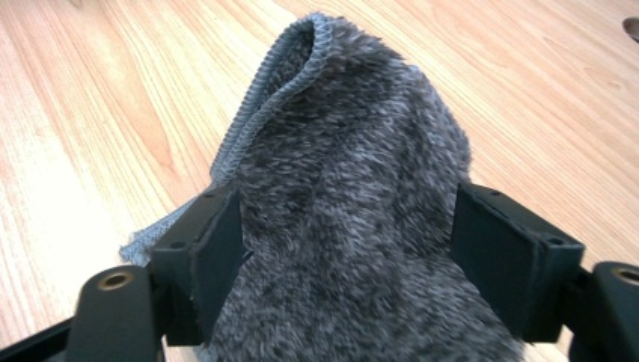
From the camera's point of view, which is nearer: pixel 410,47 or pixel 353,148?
pixel 353,148
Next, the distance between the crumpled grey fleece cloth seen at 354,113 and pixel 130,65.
14.6 cm
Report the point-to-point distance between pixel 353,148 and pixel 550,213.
12.7 cm
